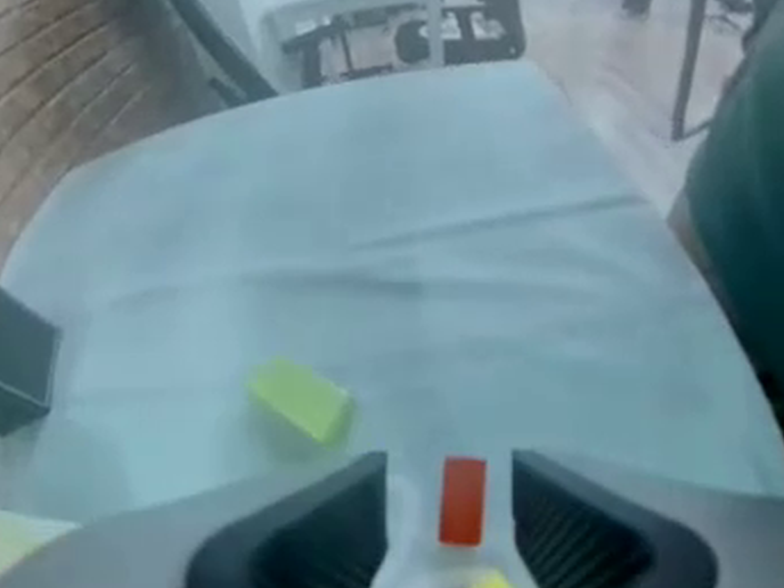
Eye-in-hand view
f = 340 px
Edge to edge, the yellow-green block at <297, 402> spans 1.3 inches.
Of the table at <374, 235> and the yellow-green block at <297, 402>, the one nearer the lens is the yellow-green block.
